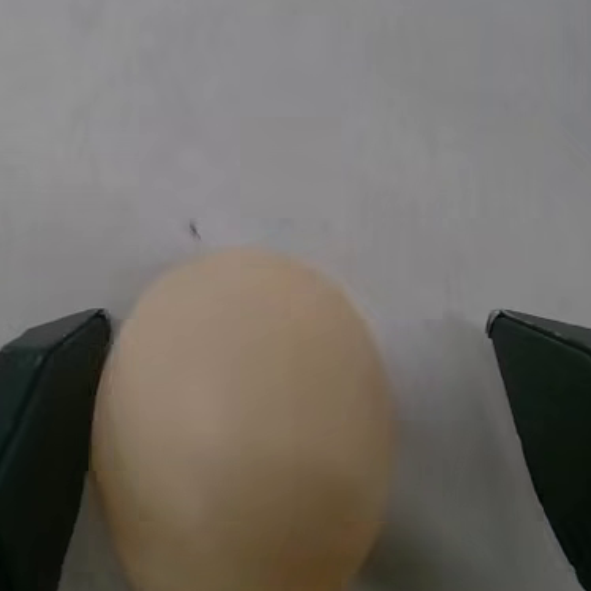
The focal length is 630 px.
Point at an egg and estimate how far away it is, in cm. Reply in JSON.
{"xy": [242, 424], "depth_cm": 7.4}
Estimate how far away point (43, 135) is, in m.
0.117
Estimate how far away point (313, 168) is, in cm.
12.1
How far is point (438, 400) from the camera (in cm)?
10.2
